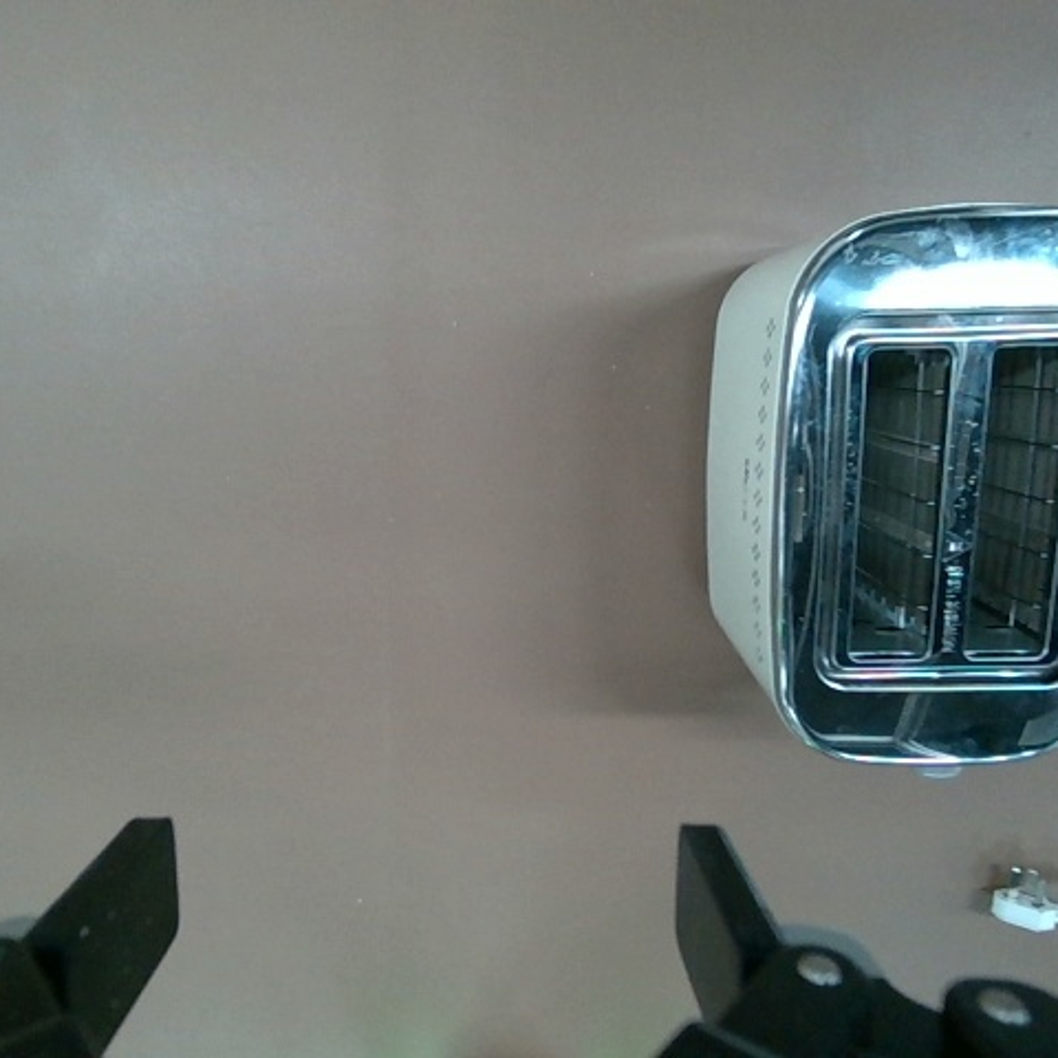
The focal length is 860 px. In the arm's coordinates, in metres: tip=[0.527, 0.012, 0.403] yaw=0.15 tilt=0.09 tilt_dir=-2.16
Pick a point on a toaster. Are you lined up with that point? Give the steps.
Toaster: at (946, 474)
Spot straight below the gripper: (505, 509)
Error right in the picture ≈ 0.204 m
Error up in the picture ≈ 0.042 m
Picture right, in the arm's axes = (cos(yaw), sin(yaw)) = (cos(0.15), sin(0.15)) = (0.989, 0.149)
Picture up, in the arm's axes = (-sin(yaw), cos(yaw)) = (-0.149, 0.989)
Move = error right · picture right + error up · picture up = 0.204 · (0.989, 0.149) + 0.042 · (-0.149, 0.989) = (0.195, 0.072) m
Target = tip + move = (0.527, 0.012) + (0.195, 0.072) = (0.722, 0.084) m
Distance to move = √(0.195² + 0.072²) = 0.208 m
Lined up (within 0.02 m)? 0.208 ≥ 0.02, so no
